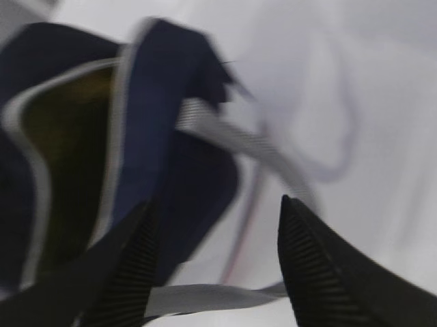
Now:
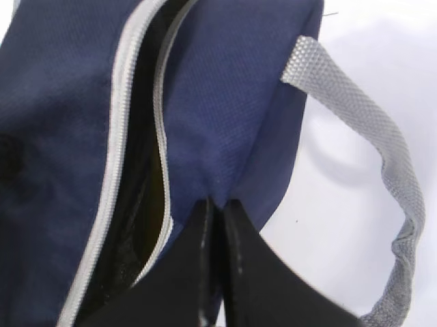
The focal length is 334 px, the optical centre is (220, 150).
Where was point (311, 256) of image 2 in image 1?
out of view
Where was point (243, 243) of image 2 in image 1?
on the gripper
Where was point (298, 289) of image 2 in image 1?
on the gripper
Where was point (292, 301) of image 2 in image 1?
on the gripper
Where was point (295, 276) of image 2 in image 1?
on the gripper
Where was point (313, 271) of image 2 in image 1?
out of view
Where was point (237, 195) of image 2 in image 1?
moved
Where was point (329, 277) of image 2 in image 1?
out of view
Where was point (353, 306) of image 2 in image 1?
out of view
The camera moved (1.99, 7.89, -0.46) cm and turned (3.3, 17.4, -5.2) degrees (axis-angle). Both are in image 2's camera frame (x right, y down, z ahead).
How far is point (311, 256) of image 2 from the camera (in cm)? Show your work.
In image 1: out of view, so can't triangulate
Estimated depth ≈ 30.4 cm
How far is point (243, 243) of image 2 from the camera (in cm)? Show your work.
In image 1: it moves with the camera, so can't triangulate
Estimated depth ≈ 8.7 cm
